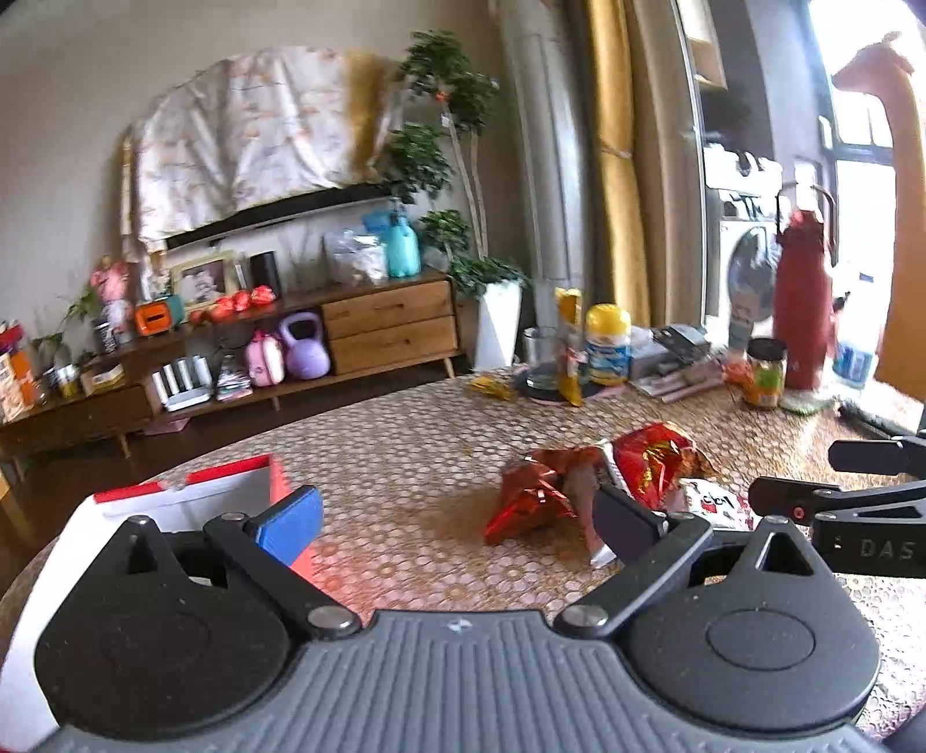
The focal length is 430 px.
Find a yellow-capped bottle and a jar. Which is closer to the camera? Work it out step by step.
Yellow-capped bottle: at (606, 320), depth ≈ 55.7 cm
Jar: at (767, 354), depth ≈ 45.1 cm
Depths: 45.1 < 55.7
Closer: jar
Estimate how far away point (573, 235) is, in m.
1.605
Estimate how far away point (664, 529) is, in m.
0.088
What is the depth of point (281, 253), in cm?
173.1
